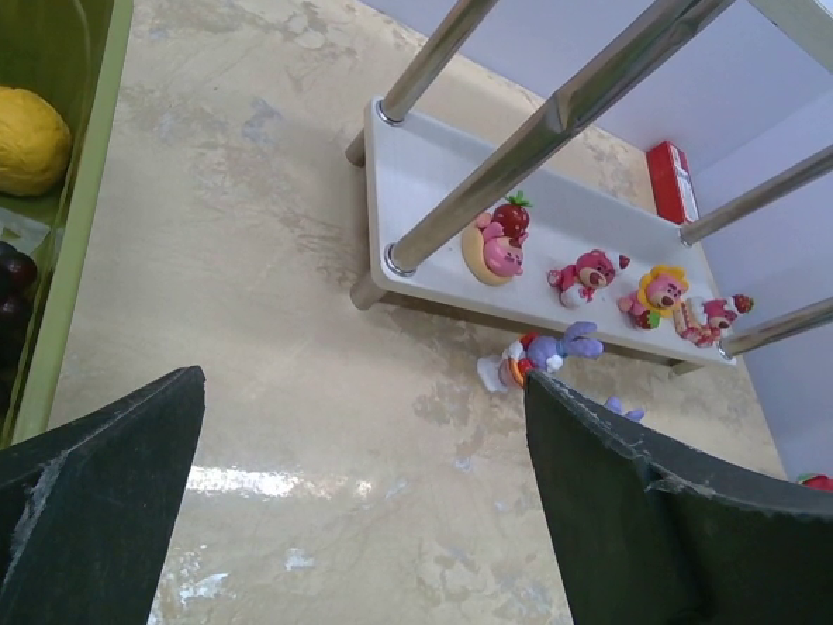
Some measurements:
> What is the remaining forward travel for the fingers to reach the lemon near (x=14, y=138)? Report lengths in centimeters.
Around 18.5 cm
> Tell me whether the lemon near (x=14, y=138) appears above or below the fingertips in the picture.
Above
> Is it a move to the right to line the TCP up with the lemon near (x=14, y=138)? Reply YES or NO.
NO
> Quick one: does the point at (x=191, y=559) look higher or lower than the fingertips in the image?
Lower
